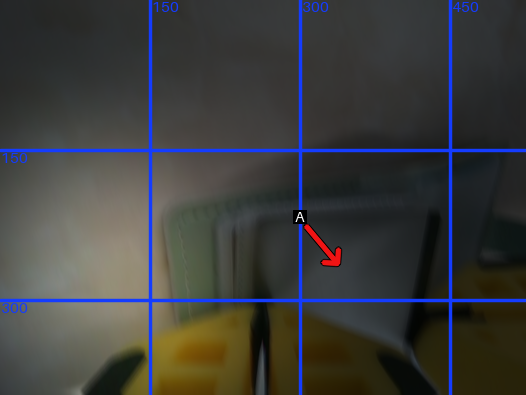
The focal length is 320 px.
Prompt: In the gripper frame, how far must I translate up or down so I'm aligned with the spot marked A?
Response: Up by 0.9 cm.

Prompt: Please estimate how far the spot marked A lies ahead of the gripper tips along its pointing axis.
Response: 1.4 cm.

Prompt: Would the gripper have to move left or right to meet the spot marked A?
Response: Right.

